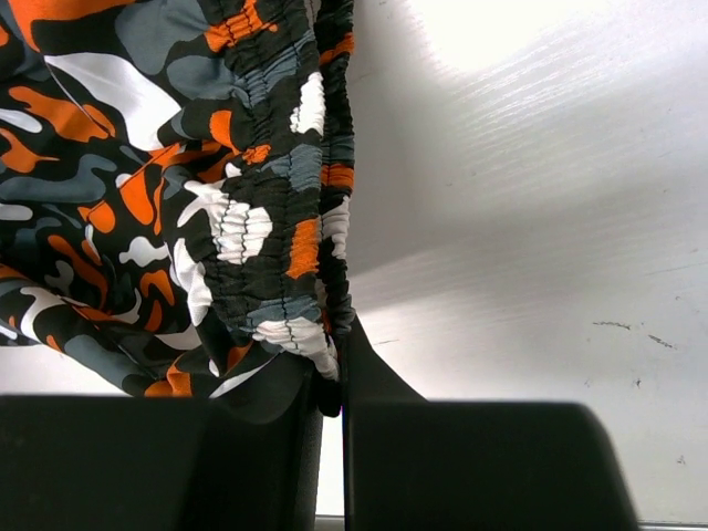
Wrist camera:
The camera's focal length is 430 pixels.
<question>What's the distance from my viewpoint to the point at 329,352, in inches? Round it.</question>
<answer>4 inches</answer>
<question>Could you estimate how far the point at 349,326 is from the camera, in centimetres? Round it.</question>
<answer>13 centimetres</answer>
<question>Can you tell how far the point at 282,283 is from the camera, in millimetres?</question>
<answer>107 millimetres</answer>
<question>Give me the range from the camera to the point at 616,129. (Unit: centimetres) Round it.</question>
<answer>16 centimetres</answer>
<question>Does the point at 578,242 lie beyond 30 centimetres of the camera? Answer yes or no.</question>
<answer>No</answer>
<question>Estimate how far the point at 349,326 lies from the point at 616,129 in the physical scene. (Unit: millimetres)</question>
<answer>129 millimetres</answer>
